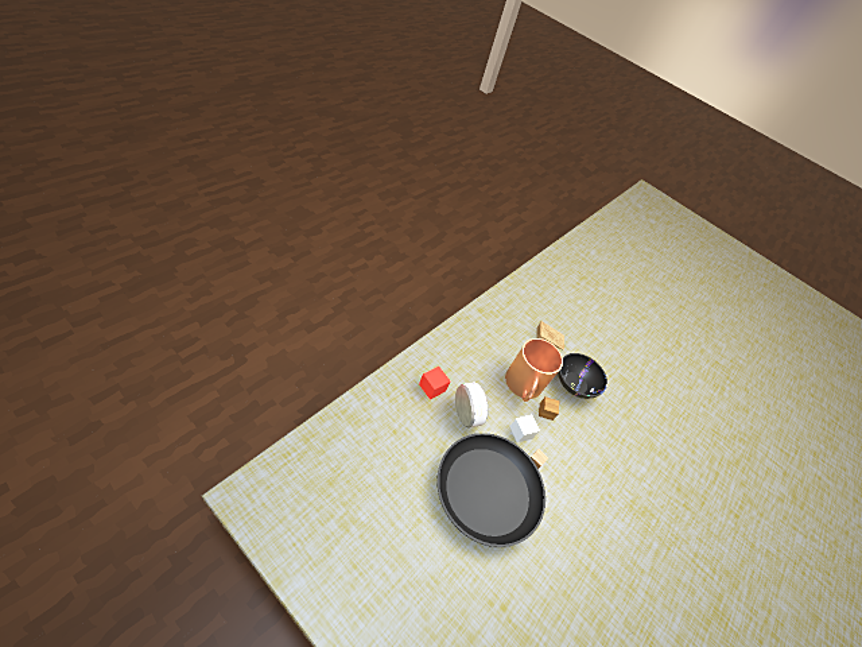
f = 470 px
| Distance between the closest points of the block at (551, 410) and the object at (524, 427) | 3.8 centimeters |
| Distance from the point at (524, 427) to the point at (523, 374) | 11.0 centimeters |
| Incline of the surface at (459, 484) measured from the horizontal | 0 degrees |
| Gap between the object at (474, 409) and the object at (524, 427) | 6.8 centimeters |
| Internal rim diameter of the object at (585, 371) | 10.6 centimeters |
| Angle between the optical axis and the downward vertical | 41 degrees |
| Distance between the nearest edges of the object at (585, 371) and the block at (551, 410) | 3.8 centimeters |
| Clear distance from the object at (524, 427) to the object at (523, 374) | 2.8 centimeters |
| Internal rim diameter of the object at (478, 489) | 19.6 centimeters |
